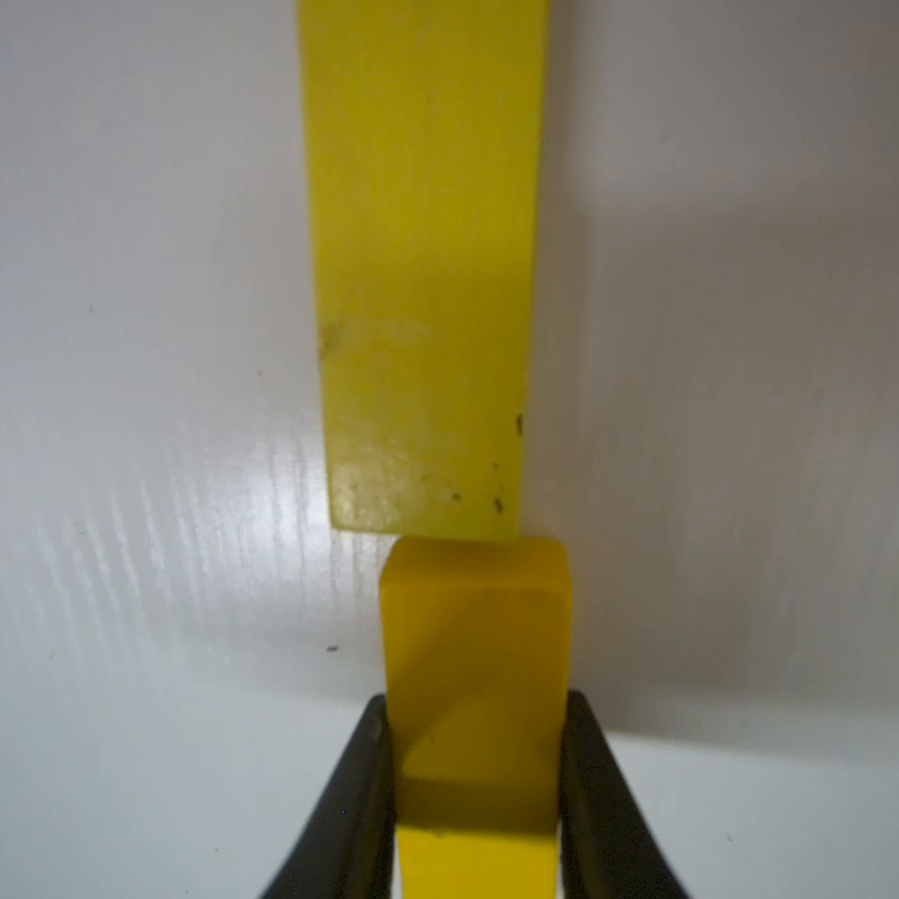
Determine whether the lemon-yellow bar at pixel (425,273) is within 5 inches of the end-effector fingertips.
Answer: Yep.
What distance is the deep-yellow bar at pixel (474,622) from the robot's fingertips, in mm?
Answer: 31 millimetres.
